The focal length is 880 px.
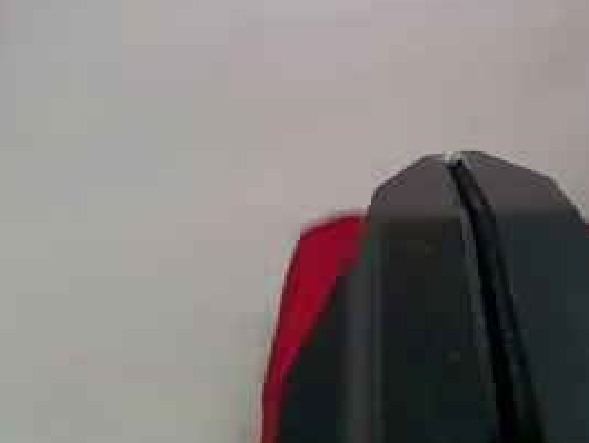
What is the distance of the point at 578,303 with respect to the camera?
0.216ft

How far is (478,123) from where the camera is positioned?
0.304m

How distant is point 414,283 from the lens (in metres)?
0.068

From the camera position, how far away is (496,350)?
6.5 cm

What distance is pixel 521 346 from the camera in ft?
0.206

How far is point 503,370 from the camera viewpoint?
63mm

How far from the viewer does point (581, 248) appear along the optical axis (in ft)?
0.234

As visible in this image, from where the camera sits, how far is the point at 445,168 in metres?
0.089

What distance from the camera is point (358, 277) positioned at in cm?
7.0
